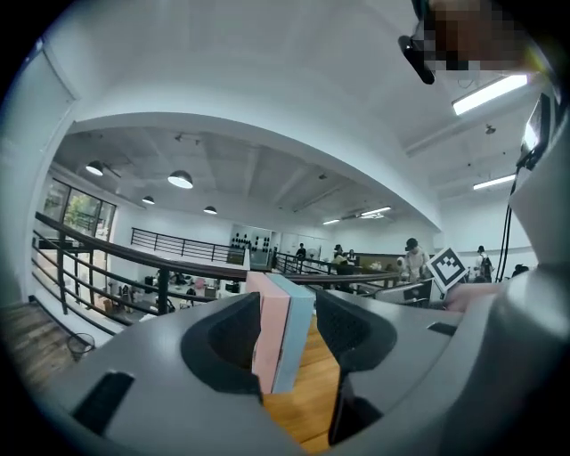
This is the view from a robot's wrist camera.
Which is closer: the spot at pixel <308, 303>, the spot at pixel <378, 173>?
spot at pixel <308, 303>
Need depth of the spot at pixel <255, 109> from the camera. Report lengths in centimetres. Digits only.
99
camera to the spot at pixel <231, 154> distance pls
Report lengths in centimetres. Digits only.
334
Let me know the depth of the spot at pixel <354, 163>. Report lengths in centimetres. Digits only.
133
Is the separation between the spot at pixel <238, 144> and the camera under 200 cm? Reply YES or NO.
NO.
